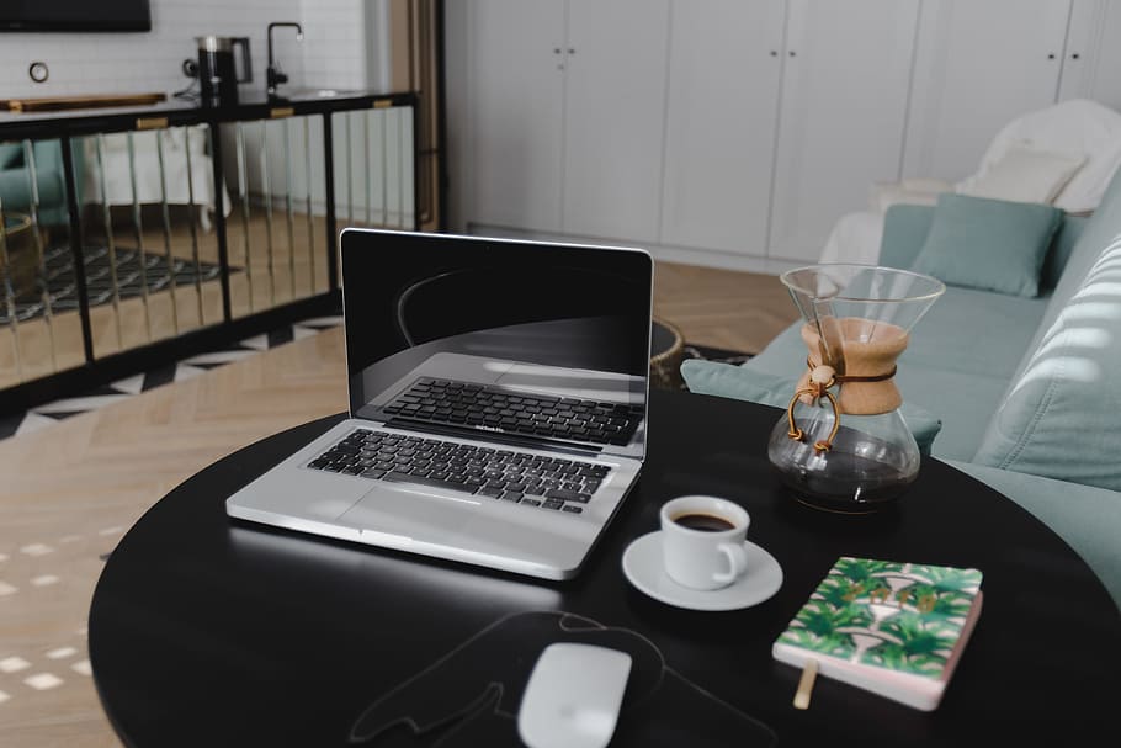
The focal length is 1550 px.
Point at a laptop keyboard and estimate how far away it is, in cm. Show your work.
Pixel: (466, 468)
Endpoints: (315, 459), (599, 486)
Span in pixels = √((599 − 315)² + (486 − 459)²) = 285 px
Physical span ≈ 25.3 cm
Depth = focal length × physical span / span in pixels = 1550 × 25.3 / 285 = 137.6 cm
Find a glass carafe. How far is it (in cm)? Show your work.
Pixel: (851, 387)
Endpoints: (839, 510), (864, 266)
Span in pixels = √((864 − 839)² + (510 − 266)²) = 245 px
Physical span ≈ 21.2 cm
Depth = focal length × physical span / span in pixels = 1550 × 21.2 / 245 = 134.1 cm
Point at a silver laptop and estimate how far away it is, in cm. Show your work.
Pixel: (477, 403)
Endpoints: (288, 529), (651, 274)
Span in pixels = √((651 − 288)² + (529 − 274)²) = 444 px
Physical span ≈ 40.2 cm
Depth = focal length × physical span / span in pixels = 1550 × 40.2 / 444 = 140.3 cm
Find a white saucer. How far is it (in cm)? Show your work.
Pixel: (696, 599)
Endpoints: (623, 569), (781, 585)
Span in pixels = √((781 − 623)² + (585 − 569)²) = 159 px
Physical span ≈ 12.4 cm
Depth = focal length × physical span / span in pixels = 1550 × 12.4 / 159 = 120.9 cm
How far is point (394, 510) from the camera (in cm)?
130.5
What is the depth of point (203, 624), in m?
1.175
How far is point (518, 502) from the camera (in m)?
1.316
